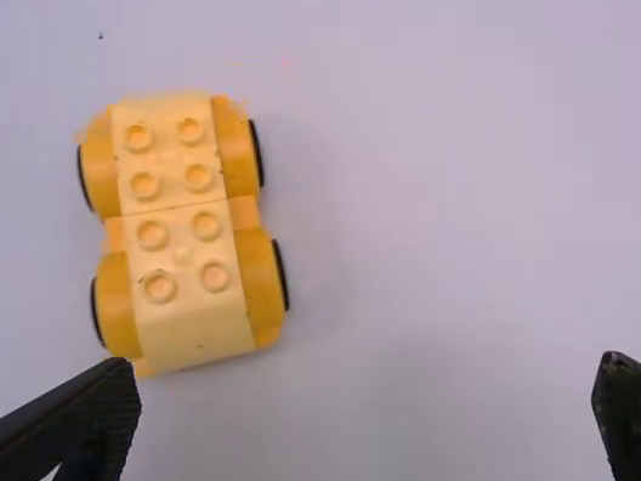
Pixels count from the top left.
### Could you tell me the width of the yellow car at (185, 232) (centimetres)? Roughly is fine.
Approx. 5 cm

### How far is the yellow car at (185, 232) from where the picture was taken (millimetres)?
Approx. 144 mm

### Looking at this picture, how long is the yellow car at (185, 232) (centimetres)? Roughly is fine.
Approx. 9 cm

